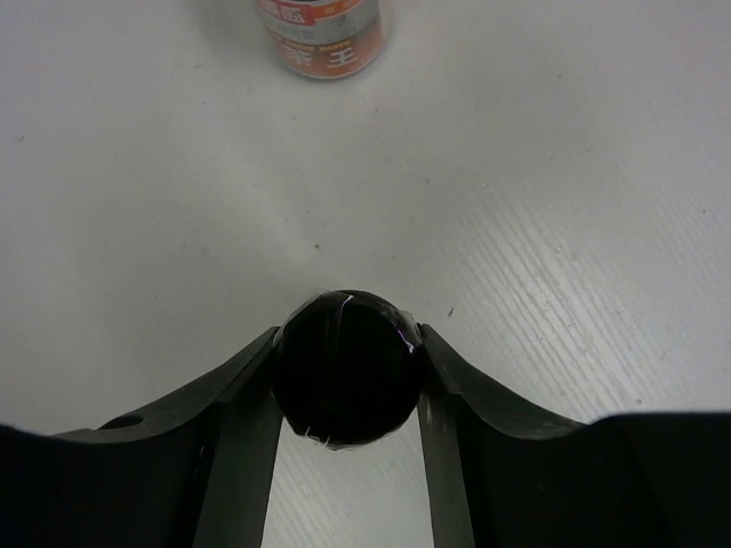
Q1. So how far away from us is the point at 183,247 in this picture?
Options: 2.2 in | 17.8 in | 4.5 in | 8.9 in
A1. 8.9 in

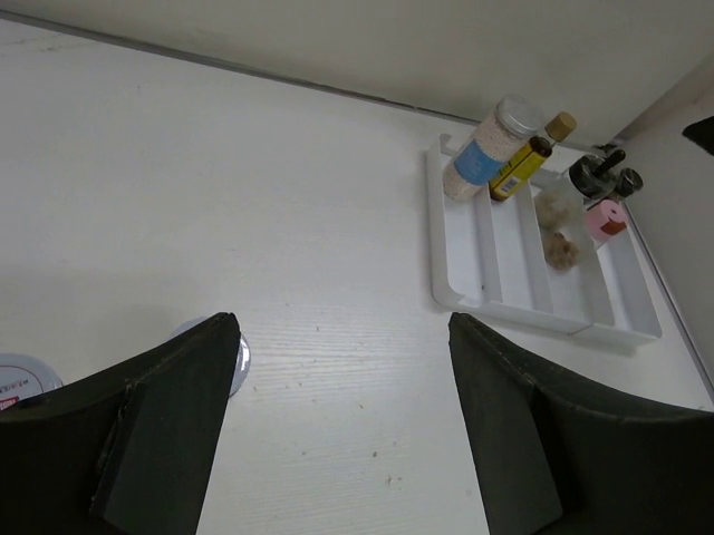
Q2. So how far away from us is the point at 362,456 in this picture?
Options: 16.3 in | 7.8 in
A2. 16.3 in

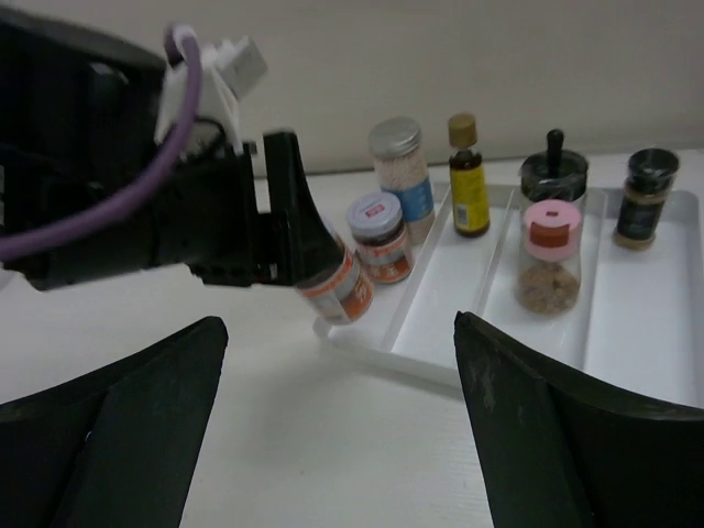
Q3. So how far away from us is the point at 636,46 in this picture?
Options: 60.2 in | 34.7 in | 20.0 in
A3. 20.0 in

